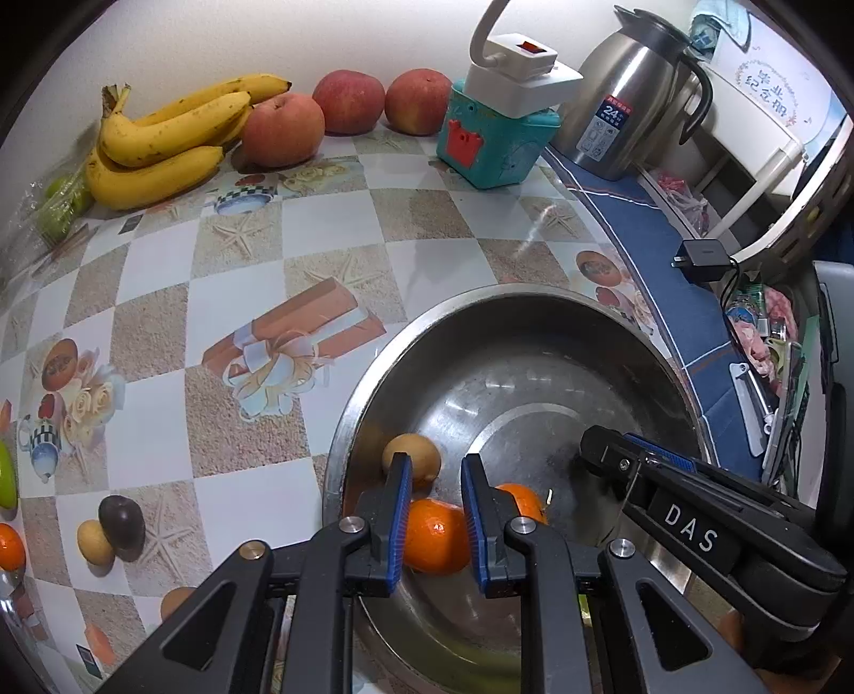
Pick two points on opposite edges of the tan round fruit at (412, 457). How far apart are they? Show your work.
Physical span ≈ 2.5 cm
Edges: (385, 446), (439, 469)
Apparent span = √((439 - 385)² + (469 - 446)²) = 59 px
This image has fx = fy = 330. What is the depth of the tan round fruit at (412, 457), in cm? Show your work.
Depth = focal length · physical span / apparent span = 330 · 2.5 / 59 = 14.0 cm
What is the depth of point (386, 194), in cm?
21.8
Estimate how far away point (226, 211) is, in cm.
18.3
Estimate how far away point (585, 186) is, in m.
0.30
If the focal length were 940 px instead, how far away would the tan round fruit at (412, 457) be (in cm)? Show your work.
Depth = focal length · physical span / apparent span = 940 · 2.5 / 59 = 39.8 cm
